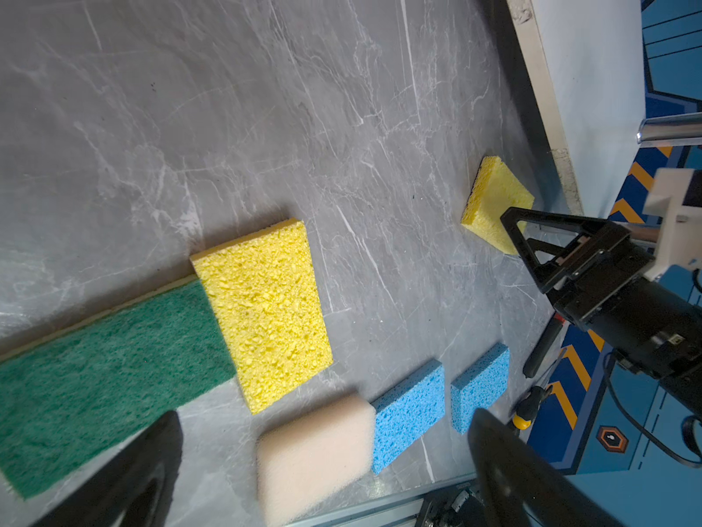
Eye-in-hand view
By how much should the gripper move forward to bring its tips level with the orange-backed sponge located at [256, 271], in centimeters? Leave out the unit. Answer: 10.8
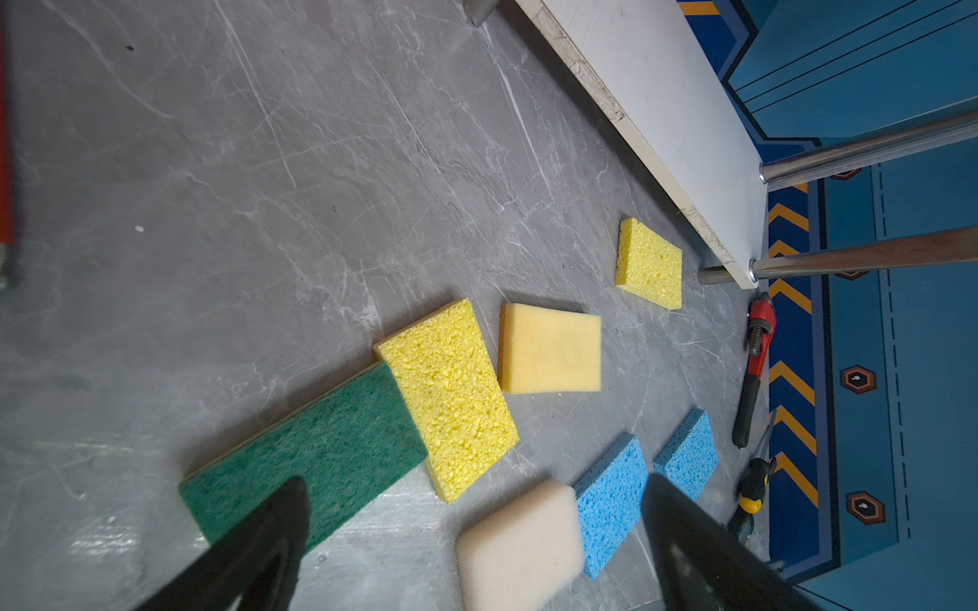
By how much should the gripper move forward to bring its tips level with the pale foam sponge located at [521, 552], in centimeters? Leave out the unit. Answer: 9.1
